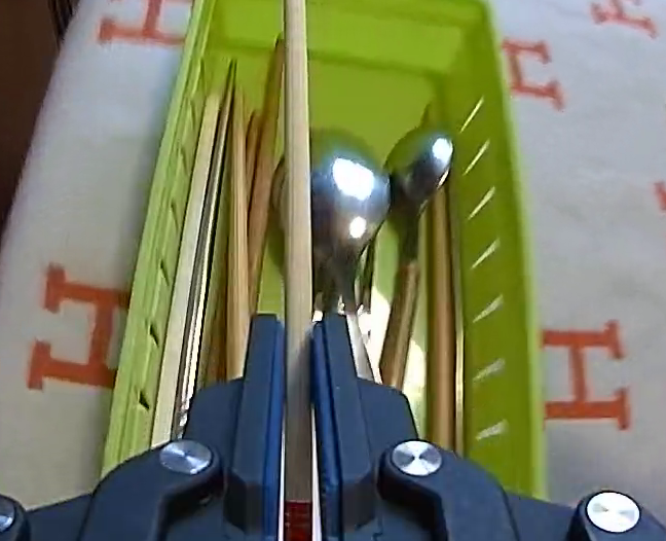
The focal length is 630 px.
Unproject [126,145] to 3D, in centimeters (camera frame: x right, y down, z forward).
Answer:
(-8.0, -4.7, 23.2)

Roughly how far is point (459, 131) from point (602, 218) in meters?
0.078

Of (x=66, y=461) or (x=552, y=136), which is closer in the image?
(x=66, y=461)

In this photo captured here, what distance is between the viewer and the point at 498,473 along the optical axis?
18.1 centimetres

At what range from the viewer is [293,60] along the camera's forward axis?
150 mm

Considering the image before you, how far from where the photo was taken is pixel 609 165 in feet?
0.902

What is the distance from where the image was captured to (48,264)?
0.680ft

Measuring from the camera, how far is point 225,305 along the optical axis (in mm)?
211

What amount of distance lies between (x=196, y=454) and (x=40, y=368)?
0.135 metres

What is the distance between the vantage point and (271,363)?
0.344 feet

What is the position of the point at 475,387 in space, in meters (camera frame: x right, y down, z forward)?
(0.048, 0.040, 0.206)

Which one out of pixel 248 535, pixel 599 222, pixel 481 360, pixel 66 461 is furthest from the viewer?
pixel 599 222

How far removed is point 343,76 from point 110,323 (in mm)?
142

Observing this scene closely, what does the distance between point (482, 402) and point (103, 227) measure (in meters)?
0.145

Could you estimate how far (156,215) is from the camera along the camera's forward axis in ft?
0.567

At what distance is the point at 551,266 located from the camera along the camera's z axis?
0.809 ft

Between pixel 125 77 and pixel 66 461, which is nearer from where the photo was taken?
pixel 66 461

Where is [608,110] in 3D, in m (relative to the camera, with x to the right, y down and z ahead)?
(0.140, -0.076, 0.289)

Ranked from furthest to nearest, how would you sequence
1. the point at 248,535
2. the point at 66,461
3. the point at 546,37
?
the point at 546,37 > the point at 66,461 > the point at 248,535

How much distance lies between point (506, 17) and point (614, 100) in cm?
7.1

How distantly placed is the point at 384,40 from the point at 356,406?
20.1 cm

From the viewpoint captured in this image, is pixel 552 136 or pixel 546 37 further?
pixel 546 37

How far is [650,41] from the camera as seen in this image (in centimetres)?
32.1
